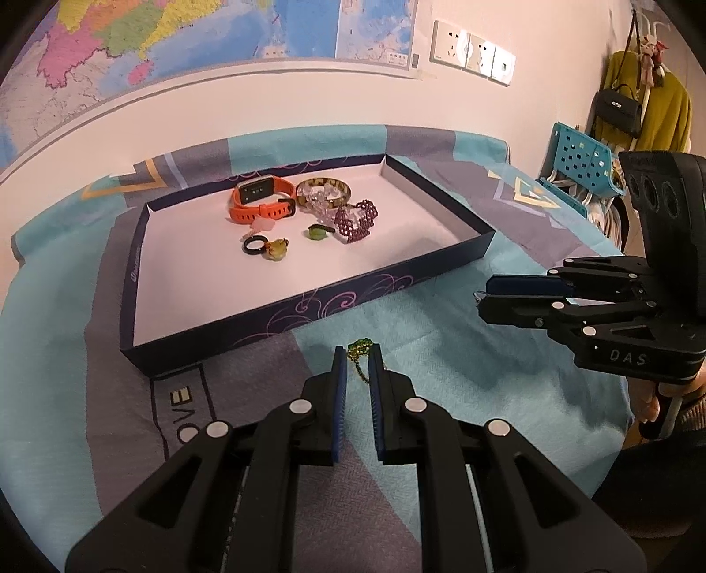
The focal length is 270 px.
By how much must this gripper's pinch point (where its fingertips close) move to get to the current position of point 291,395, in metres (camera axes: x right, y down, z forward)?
(-0.035, 0.027, 0.009)

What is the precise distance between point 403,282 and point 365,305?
0.109 feet

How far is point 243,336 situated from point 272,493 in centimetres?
11.6

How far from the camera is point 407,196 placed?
310mm

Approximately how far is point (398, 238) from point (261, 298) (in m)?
0.134

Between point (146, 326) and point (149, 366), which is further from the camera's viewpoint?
point (146, 326)

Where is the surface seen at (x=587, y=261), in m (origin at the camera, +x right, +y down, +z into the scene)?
(0.173, -0.017, 0.146)

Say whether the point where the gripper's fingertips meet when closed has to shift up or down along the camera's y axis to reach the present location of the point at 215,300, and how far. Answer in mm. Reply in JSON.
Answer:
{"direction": "up", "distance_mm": 23}

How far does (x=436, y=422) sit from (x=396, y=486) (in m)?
0.073

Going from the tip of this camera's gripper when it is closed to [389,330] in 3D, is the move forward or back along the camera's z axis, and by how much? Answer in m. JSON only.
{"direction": "forward", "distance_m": 0.047}

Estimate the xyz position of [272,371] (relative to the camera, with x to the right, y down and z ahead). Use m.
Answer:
(-0.048, 0.051, 0.148)

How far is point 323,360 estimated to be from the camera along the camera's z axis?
0.158m

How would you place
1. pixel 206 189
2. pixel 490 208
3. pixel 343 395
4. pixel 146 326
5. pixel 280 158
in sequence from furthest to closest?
1. pixel 280 158
2. pixel 490 208
3. pixel 206 189
4. pixel 146 326
5. pixel 343 395

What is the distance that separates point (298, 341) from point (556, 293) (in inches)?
6.66

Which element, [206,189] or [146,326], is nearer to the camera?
[146,326]

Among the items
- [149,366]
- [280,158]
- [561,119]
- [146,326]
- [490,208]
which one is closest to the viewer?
[149,366]

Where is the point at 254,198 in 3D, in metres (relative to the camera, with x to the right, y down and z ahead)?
(-0.108, -0.092, 0.266)

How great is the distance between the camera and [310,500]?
10.0 centimetres

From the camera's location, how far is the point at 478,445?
6.3 centimetres

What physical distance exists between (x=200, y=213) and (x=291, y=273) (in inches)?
5.45

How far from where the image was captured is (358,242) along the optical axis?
235 mm

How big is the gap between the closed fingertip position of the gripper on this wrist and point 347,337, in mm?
41

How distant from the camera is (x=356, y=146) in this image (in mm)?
396

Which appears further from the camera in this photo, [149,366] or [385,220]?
[385,220]

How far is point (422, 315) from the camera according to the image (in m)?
0.188

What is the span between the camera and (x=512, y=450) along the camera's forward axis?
54 millimetres

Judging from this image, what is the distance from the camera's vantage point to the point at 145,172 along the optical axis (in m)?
0.262
